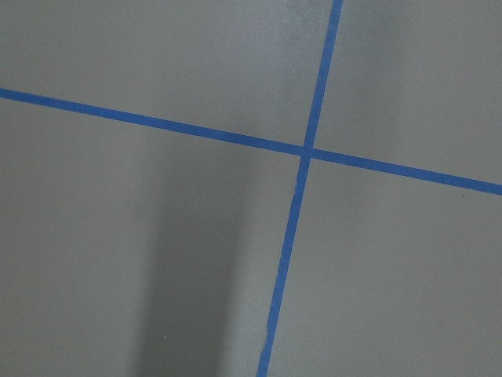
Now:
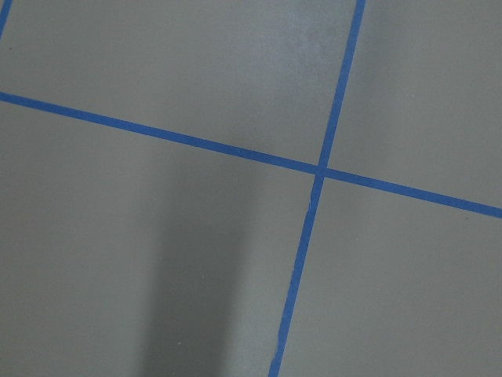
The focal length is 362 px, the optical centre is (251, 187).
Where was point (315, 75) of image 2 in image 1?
[298, 49]
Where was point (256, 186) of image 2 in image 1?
[238, 171]
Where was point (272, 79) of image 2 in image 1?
[252, 56]
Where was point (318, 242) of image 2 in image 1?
[305, 227]
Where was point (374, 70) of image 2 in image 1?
[360, 42]
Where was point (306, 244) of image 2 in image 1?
[293, 230]
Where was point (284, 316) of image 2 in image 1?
[272, 304]
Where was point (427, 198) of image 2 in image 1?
[420, 176]
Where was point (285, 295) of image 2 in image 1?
[273, 283]
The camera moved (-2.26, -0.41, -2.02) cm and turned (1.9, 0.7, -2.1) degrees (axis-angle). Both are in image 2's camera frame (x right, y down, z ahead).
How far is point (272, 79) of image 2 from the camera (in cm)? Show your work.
Match in image 1: (252, 56)
Lens distortion: small
With the camera's turn undone = (252, 56) rotated by (-1.9, -0.7, 2.1) degrees = (252, 69)
Disparity in x = 252 - 272 = -20 px
Pixels from centre = 252 - 251 = 1 px
Depth = (focal length * move right - pixels from centre * move ahead) / disparity = (362 * (-2.26) - 1 * (-2.02)) / (-20) = (-818.12 - (-2.02)) / (-20) = -816.1 / (-20) = 40.8 cm
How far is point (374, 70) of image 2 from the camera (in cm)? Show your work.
Match in image 1: (360, 42)
Lens distortion: small
With the camera's turn undone = (360, 42) rotated by (-1.9, -0.7, 2.1) degrees = (359, 60)
Disparity in x = 359 - 374 = -15 px
Pixels from centre = 359 - 251 = 108 px
Depth = (focal length * move right - pixels from centre * move ahead) / disparity = (362 * (-2.26) - 108 * (-2.02)) / (-15) = (-818.12 - (-218.16)) / (-15) = -599.96 / (-15) = 40.0 cm
